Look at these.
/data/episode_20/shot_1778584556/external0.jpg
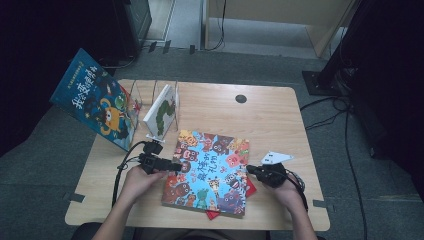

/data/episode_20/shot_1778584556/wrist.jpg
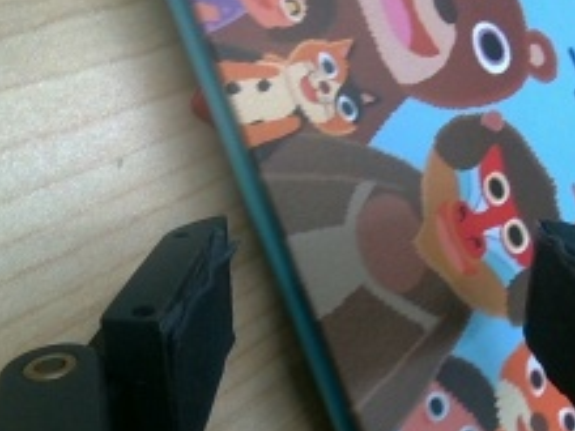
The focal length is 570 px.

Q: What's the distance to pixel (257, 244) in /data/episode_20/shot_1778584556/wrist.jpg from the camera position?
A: 4.1 inches
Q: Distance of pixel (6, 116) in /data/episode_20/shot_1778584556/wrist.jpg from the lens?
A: 4.0 inches
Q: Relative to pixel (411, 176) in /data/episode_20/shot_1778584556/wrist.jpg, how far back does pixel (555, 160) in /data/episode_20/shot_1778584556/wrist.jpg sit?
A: 1.1 inches
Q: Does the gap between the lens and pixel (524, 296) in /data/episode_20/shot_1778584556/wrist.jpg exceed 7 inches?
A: no
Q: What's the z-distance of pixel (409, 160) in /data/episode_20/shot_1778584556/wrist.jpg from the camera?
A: 4.3 inches
